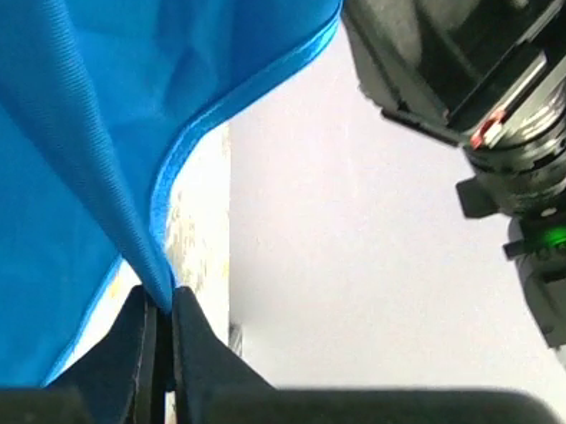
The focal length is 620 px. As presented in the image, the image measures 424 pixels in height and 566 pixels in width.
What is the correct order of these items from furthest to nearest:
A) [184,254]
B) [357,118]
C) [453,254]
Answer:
[453,254] > [357,118] > [184,254]

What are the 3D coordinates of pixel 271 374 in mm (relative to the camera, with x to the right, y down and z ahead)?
(-21, 243, 930)

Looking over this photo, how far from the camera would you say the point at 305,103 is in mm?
755

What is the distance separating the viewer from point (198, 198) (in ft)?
1.923

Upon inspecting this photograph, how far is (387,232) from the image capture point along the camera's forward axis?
811 millimetres

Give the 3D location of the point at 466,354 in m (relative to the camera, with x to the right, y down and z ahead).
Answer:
(0.235, 0.188, 0.861)

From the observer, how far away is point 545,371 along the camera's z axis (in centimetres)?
85.2

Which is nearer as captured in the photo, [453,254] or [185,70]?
[185,70]

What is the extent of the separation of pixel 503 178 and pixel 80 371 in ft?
1.003

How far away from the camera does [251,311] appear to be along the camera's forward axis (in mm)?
893

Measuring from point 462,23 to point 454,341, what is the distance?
0.643 meters

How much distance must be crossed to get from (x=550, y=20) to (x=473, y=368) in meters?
0.653

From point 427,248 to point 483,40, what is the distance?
0.541 metres

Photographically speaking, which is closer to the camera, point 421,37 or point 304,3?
point 304,3

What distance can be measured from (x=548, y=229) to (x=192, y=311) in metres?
0.305

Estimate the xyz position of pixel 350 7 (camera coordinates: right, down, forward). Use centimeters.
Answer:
(2.5, -8.0, 25.0)

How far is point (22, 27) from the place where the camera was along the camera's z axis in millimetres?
126

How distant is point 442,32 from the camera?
0.916ft

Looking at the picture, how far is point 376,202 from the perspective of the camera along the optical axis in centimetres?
79.6

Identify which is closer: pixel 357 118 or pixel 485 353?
pixel 357 118

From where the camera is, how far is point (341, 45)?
2.365 feet

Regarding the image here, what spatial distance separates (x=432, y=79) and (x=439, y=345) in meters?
0.641

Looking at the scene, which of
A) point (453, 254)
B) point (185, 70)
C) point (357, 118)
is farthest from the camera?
point (453, 254)
